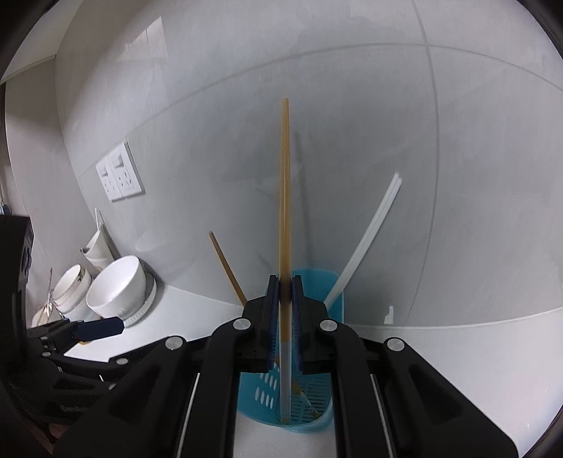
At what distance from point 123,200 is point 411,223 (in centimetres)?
45.8

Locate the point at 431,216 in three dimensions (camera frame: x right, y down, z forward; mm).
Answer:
(132, -12, 166)

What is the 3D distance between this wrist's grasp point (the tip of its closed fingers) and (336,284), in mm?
84

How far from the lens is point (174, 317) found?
0.367 m

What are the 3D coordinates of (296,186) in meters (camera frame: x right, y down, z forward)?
(0.009, -0.040, 0.199)

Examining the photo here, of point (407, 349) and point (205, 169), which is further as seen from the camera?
point (205, 169)

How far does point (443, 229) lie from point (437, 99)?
0.386ft

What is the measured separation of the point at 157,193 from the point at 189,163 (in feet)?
0.318

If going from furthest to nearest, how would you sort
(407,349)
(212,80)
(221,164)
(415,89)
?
(221,164), (212,80), (415,89), (407,349)

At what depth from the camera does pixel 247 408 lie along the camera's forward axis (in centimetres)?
13.1

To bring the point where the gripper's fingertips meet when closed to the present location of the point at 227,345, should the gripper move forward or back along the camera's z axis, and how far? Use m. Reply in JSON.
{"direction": "back", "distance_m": 0.067}

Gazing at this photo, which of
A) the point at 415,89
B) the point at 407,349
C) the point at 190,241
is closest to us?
the point at 407,349

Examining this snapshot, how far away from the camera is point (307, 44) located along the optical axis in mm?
121

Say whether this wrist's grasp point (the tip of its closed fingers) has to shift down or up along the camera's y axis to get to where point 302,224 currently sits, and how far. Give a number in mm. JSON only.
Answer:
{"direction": "up", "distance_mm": 42}

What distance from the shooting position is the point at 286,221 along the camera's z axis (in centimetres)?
13.2

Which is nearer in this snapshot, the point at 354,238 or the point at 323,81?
the point at 323,81

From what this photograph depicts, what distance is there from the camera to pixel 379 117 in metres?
0.139

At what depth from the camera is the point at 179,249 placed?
0.337 meters

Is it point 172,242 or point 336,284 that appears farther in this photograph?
point 172,242

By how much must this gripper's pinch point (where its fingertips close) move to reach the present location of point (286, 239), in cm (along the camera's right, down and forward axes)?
(-0.1, -3.1, 0.1)

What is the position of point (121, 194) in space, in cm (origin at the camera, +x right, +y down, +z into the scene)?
(-30.6, -6.5, 31.2)

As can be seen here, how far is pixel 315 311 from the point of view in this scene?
0.286ft

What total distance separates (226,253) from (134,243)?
0.288 m

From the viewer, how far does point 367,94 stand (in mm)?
131

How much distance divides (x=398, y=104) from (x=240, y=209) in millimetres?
189

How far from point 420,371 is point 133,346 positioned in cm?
47.3

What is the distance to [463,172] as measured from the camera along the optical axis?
132mm
